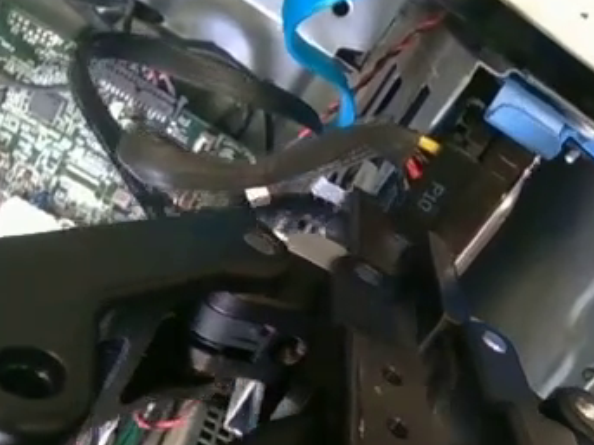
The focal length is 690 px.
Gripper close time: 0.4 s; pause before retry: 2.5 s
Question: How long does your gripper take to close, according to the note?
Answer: The gripper close time is 0.4 s.

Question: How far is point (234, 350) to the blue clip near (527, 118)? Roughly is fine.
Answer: Around 0.08m

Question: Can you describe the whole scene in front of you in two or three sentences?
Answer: I'm looking into an open metal case with electronics inside, including a green circuit board at the upper left, dark cables running across the middle and a bright blue cable near the top. A blue plastic piece sits at the upper right beside a dark connector. Black mechanical parts, probably my gripper, fill much of the lower part of the view.

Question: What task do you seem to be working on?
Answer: Working on cables inside a computer

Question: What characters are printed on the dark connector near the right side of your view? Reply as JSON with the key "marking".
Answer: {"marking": "P10"}

